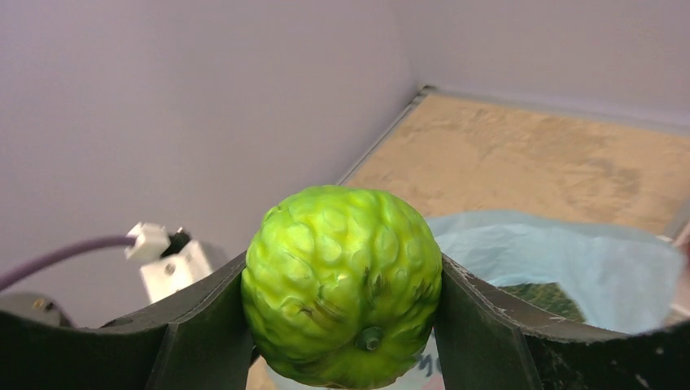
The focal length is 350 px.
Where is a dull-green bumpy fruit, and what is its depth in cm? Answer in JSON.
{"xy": [341, 274], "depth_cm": 9.5}
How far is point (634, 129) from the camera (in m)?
0.52
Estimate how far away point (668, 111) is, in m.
0.50
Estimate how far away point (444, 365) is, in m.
0.11
